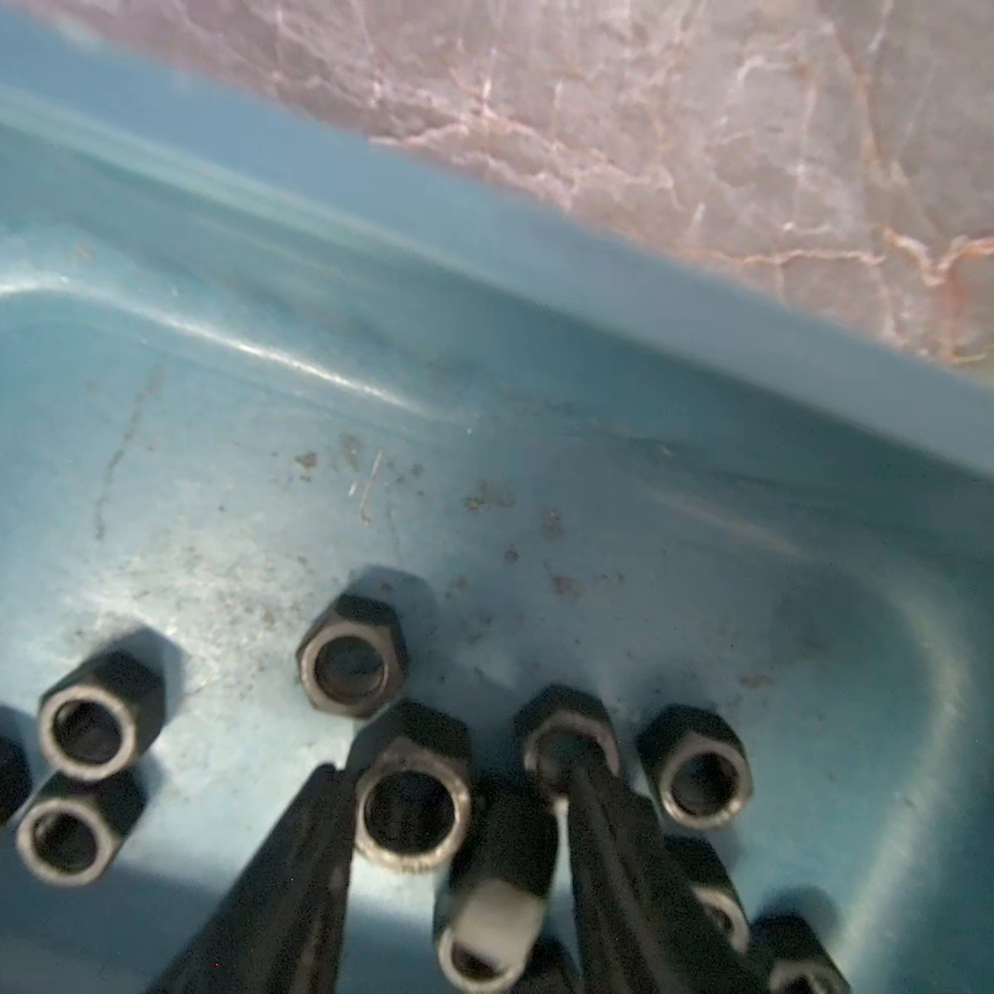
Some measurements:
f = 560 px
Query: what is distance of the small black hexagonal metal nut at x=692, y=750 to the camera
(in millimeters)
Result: 102
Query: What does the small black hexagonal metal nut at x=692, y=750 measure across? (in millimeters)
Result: 17
